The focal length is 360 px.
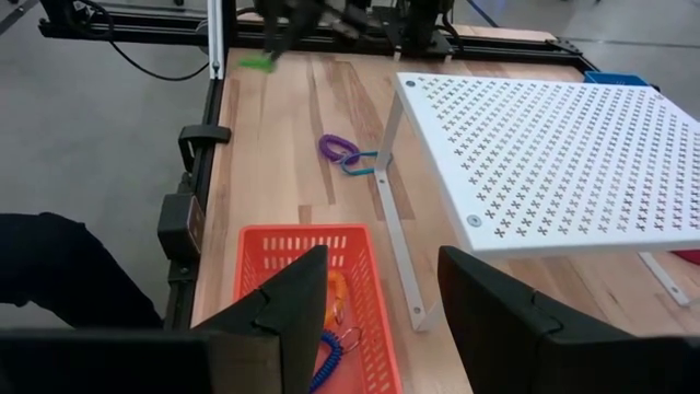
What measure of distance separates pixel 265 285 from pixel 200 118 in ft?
6.53

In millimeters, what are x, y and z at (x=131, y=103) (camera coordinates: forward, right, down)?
(1883, -1162, -508)

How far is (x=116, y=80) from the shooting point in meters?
2.01

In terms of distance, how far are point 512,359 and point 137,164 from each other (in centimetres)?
183.1

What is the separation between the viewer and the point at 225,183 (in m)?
0.41

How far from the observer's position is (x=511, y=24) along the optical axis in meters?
3.45

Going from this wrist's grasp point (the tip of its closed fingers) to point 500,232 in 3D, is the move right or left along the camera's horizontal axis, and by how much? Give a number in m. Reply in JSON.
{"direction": "right", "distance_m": 0.088}

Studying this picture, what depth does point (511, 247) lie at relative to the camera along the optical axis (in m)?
0.23

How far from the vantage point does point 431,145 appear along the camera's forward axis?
0.29 m

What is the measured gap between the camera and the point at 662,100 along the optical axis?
0.40 meters

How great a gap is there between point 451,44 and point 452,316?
74.0 centimetres

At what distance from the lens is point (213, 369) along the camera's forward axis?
3.8cm

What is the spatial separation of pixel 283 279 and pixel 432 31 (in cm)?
70.6

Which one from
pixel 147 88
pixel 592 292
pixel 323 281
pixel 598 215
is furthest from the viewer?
pixel 147 88

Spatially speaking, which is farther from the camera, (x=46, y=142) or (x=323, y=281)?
(x=46, y=142)

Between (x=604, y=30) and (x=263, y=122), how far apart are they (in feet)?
14.89

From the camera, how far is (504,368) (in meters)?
0.07

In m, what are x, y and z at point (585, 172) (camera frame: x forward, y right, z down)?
(0.291, 0.194, -0.022)

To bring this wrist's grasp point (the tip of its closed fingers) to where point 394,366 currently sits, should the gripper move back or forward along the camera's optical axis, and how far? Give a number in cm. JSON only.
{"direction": "forward", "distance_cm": 13.3}

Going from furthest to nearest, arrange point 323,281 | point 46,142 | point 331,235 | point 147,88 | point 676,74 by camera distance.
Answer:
point 676,74
point 147,88
point 46,142
point 331,235
point 323,281

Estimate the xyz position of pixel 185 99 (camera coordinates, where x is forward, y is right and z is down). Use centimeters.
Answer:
(196.8, -91.4, -55.4)

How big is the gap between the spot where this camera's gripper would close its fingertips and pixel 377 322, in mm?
179

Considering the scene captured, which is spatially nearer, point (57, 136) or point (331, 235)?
point (331, 235)

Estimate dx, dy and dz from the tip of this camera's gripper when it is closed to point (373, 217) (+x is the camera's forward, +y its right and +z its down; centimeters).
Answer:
(29.9, 1.6, 0.2)

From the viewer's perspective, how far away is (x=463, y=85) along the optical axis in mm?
361

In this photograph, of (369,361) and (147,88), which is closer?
(369,361)

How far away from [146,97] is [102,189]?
69.4 centimetres
